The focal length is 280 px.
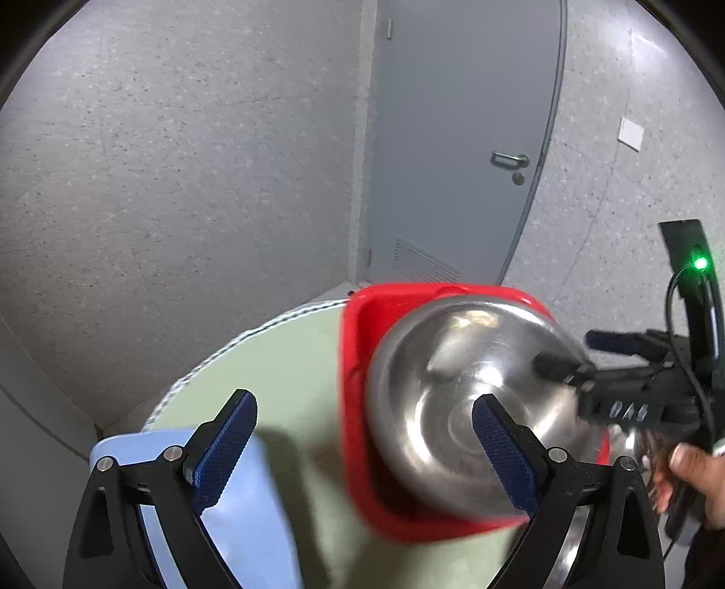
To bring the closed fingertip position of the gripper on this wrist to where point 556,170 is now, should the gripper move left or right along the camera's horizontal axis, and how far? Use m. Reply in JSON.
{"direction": "right", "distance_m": 0.644}

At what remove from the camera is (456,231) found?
1127 millimetres

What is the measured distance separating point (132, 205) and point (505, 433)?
1019 mm

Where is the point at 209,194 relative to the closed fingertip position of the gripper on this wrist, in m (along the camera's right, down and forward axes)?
(-0.540, -0.450, 0.687)

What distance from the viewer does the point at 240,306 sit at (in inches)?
47.01

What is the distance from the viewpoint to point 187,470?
0.060 m

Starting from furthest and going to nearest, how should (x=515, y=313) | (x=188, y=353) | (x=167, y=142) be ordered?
(x=188, y=353) → (x=167, y=142) → (x=515, y=313)

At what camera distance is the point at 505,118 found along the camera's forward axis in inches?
28.56

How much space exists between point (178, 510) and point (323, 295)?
1557 mm

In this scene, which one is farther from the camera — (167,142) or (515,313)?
(167,142)

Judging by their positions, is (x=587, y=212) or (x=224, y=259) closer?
(x=587, y=212)

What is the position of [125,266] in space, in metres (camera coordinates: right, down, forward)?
(-0.809, -0.158, 0.690)

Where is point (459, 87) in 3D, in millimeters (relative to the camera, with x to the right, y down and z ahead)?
(363, -855, 765)

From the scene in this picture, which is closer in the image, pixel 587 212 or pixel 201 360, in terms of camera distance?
pixel 587 212

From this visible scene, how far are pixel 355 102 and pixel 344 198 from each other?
489 millimetres

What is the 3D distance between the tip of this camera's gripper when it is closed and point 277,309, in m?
1.321

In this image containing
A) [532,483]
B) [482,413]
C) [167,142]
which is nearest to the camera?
[532,483]

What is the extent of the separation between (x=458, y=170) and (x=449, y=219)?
0.223 m

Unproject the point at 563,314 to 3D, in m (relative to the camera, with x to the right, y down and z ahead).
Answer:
(0.774, 0.008, 0.891)

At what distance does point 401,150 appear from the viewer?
1102mm

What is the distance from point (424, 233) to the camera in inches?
49.03

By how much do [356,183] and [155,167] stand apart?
939mm

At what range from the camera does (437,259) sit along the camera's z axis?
4.169ft

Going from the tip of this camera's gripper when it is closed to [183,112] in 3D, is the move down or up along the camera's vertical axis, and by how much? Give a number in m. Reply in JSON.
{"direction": "up", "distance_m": 0.660}

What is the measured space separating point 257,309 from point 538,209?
127.3cm

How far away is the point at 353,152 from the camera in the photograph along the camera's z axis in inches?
46.72

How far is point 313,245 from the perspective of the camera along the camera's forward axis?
4.371 feet
